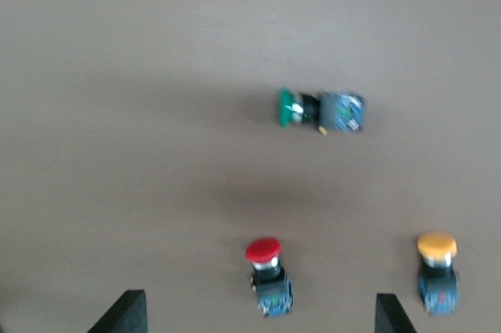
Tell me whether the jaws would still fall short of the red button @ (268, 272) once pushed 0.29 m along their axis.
no
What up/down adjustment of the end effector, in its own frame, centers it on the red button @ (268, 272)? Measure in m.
down 0.084
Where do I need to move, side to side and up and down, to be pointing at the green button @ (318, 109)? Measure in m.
right 0.040; up 0.084
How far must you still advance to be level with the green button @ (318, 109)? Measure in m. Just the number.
0.217
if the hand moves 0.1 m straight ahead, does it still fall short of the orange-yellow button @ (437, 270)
yes
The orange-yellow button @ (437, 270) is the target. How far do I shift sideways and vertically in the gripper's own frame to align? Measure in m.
right 0.171; down 0.087
